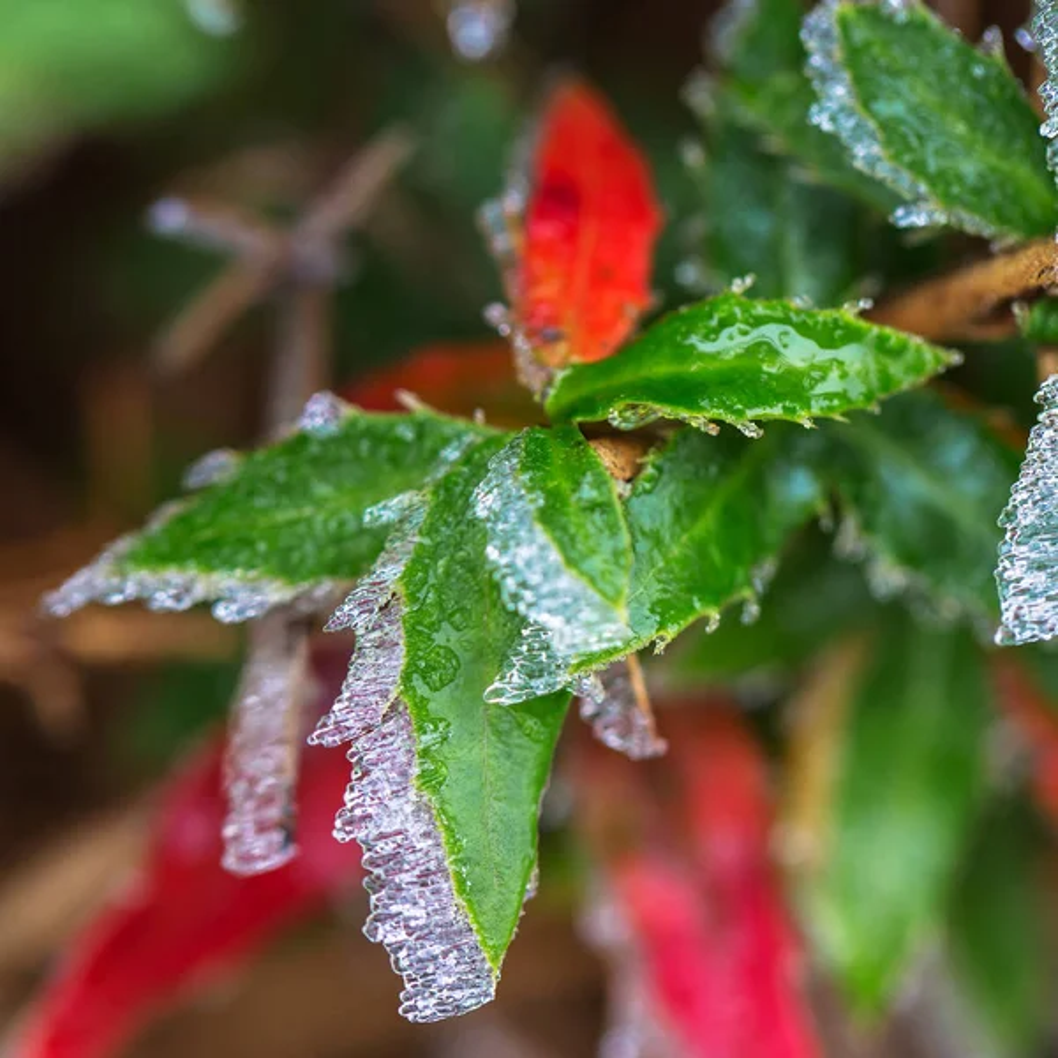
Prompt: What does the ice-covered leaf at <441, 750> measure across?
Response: 0.6 centimeters

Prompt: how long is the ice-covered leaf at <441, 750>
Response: 1.5 centimeters

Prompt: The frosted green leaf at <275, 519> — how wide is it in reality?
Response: 0.5 centimeters

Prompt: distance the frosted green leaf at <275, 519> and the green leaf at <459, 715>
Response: 1.1 centimeters

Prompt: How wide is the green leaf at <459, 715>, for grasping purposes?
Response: 0.4 centimeters

